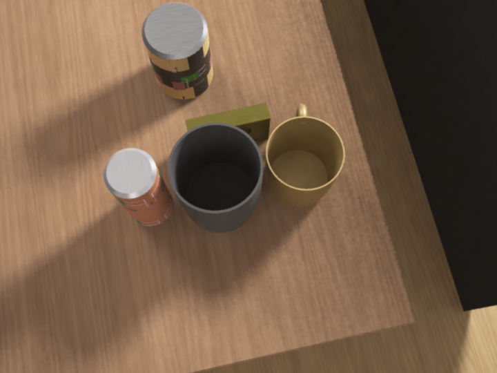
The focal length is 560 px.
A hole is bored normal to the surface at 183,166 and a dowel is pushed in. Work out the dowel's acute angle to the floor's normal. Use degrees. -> 88
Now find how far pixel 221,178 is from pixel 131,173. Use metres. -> 0.155
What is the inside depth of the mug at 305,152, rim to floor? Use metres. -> 0.090
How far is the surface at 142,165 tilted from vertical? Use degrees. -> 90
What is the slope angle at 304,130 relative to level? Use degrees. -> 88
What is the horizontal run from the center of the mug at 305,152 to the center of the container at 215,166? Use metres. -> 0.098
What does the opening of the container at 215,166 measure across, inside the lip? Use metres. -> 0.092
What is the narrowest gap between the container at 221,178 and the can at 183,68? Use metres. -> 0.087
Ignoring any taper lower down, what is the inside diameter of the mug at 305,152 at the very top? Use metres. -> 0.082
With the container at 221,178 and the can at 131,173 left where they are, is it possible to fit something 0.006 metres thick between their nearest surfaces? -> Yes.
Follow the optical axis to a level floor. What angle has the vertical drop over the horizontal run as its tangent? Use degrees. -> 73
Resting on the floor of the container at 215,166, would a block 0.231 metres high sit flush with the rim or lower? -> No.
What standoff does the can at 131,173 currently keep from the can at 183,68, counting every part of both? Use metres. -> 0.116
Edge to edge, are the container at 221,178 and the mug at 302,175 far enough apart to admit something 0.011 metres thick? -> No.
